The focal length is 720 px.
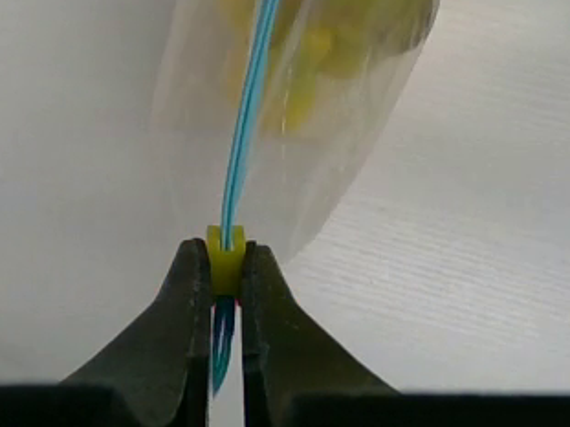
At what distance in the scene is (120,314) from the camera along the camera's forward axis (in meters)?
0.341

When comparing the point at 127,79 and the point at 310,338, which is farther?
the point at 127,79

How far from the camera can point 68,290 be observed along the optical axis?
0.342m

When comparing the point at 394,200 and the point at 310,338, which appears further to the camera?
the point at 394,200

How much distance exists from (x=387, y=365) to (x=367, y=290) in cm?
3.6

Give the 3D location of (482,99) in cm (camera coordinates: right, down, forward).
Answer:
(10.0, -5.8, 36.4)

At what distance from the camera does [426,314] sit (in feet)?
1.138

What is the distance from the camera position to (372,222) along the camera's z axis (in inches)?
13.87

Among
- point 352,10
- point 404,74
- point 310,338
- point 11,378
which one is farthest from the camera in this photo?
point 404,74

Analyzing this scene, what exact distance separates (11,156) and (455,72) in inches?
9.00

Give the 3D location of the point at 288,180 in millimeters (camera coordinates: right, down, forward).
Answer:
(1, -16, 348)

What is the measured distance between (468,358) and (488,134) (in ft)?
0.360

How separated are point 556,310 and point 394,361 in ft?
0.267

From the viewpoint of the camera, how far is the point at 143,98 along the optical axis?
35.8 cm

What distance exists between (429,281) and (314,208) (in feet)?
0.214

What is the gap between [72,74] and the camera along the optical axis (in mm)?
358

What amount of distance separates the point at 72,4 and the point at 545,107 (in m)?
0.249

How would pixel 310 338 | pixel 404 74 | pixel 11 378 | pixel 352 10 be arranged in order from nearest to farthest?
pixel 310 338
pixel 352 10
pixel 11 378
pixel 404 74

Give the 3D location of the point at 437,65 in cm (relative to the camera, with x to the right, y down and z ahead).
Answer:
(7.7, -7.6, 36.6)

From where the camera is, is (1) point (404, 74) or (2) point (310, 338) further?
(1) point (404, 74)

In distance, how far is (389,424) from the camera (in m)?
0.034

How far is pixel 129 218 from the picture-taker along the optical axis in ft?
1.143

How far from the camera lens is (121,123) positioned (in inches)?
13.99
